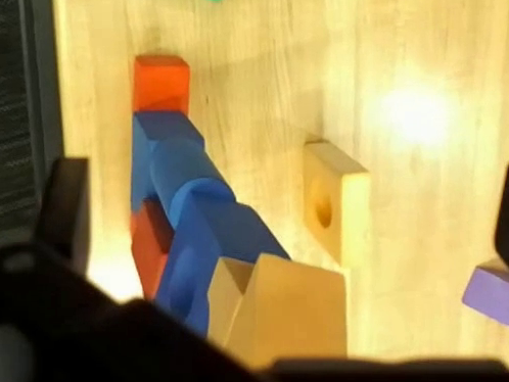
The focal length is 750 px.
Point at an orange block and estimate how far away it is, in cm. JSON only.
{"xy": [162, 74], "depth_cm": 54.0}
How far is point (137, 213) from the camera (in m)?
0.487
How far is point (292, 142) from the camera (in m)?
0.615
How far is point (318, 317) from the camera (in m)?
0.278
